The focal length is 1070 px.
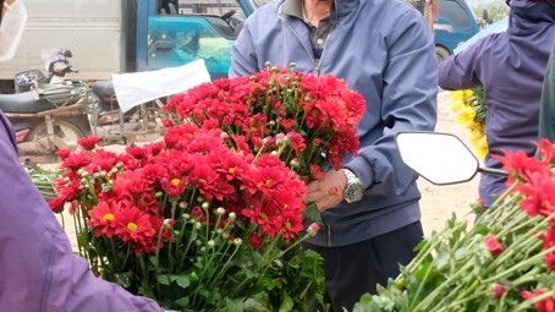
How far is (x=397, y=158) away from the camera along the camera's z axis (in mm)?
3219

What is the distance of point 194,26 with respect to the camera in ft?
50.8

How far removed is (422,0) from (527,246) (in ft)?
73.9

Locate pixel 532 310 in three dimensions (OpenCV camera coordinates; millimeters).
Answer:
(368, 222, 1577)

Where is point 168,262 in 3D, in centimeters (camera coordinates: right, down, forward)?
(-24, 23, 232)

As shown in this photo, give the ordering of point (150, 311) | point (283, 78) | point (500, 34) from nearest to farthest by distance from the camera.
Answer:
point (150, 311) < point (283, 78) < point (500, 34)

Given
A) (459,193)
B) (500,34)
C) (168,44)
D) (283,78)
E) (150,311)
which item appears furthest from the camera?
(168,44)

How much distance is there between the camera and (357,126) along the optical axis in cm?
331

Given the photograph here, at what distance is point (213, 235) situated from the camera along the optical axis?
2.30 m

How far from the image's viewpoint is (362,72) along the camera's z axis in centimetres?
332

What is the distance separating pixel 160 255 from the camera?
2.33 meters

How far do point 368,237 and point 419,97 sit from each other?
479 millimetres

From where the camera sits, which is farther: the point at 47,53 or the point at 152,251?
the point at 47,53

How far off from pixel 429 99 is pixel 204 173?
1.24 meters

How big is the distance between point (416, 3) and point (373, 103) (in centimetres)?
2099

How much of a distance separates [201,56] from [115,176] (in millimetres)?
13156

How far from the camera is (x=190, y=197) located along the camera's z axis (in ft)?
7.55

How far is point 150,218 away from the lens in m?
2.22

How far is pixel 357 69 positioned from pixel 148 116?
10591 mm

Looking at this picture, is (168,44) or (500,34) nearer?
(500,34)

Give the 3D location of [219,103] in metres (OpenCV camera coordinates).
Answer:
(-0.16, -0.14, 2.88)

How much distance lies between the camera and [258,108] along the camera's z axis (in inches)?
115

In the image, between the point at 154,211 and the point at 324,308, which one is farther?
the point at 324,308
